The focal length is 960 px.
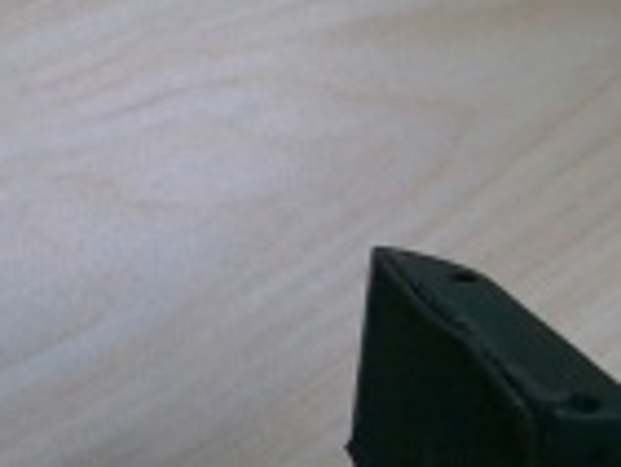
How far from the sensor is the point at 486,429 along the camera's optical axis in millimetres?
82

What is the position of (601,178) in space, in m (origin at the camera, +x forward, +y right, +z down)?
(0.170, 0.045, -0.009)

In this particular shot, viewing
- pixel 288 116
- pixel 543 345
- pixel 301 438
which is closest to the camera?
pixel 543 345

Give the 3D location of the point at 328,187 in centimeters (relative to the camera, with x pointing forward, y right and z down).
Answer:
(15.6, 0.2, -0.7)

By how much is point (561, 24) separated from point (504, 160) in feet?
0.112

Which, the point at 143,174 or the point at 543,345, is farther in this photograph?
the point at 143,174

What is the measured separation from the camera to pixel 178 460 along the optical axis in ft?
0.419

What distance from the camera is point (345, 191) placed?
0.513 feet

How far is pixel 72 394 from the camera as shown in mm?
128

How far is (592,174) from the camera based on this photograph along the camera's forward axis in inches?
6.71

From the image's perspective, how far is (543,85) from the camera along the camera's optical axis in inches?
6.99

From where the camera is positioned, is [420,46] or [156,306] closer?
[156,306]

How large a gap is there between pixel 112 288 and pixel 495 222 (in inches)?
2.42

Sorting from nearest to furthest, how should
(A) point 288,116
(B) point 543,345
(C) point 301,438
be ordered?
1. (B) point 543,345
2. (C) point 301,438
3. (A) point 288,116

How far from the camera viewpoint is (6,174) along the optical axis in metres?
0.143

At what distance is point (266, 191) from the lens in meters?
0.153

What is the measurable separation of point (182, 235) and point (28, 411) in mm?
36

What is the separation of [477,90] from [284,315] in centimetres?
5.7

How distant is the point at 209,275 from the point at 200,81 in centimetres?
3.6

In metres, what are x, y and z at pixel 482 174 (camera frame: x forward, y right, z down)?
(0.165, 0.026, -0.009)

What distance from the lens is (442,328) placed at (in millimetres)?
89

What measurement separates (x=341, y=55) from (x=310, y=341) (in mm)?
54
